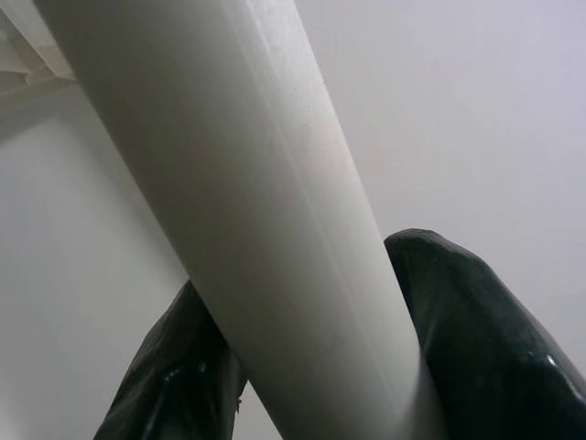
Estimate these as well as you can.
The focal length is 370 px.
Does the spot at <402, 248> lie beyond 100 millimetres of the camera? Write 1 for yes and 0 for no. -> 0
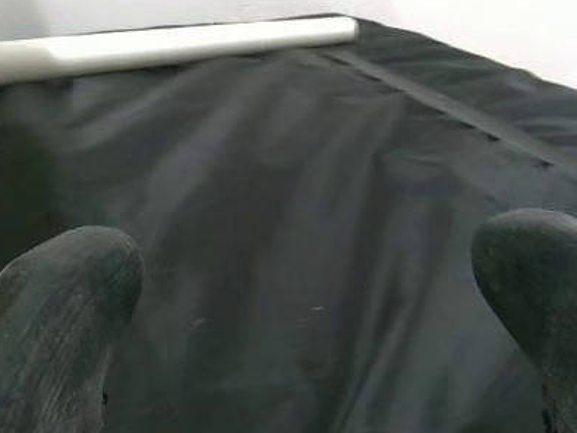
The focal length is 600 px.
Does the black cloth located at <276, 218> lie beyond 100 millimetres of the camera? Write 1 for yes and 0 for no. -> 1
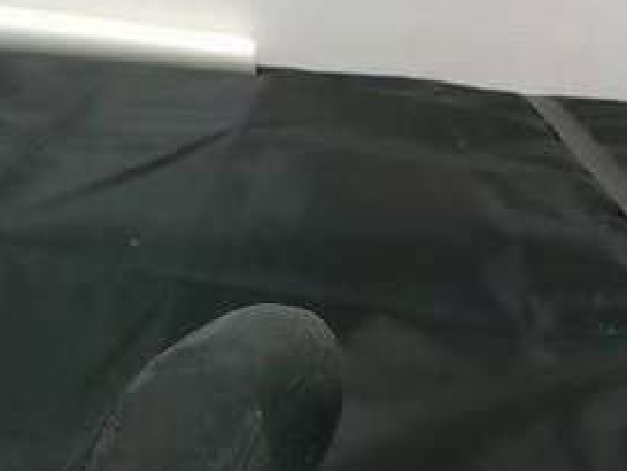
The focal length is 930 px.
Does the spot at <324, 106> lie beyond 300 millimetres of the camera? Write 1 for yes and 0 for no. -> 1
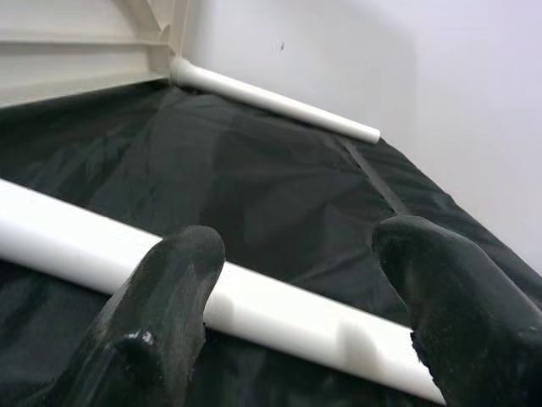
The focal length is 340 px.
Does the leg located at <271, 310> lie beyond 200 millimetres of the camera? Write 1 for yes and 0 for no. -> 0
